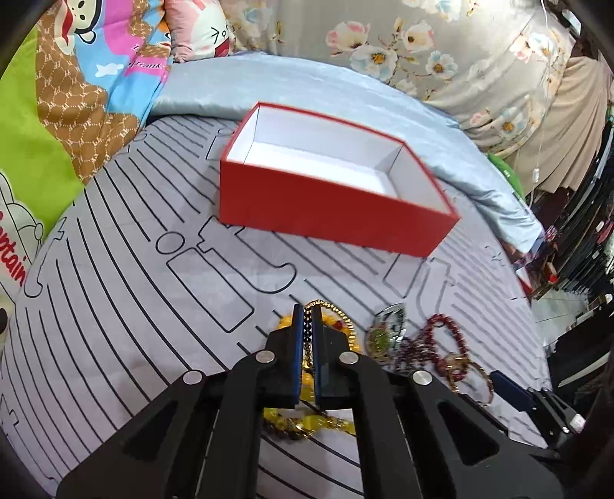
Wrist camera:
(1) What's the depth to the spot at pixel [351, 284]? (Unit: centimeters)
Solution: 20.0 cm
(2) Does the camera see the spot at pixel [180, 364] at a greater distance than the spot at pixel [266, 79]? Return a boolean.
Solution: false
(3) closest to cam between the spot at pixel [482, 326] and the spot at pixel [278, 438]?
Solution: the spot at pixel [278, 438]
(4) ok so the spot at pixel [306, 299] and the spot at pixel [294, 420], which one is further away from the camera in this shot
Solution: the spot at pixel [306, 299]
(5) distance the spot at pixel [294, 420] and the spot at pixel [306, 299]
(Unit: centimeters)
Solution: 9.2 cm
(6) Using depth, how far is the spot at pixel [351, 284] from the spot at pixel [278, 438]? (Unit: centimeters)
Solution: 13.6 cm
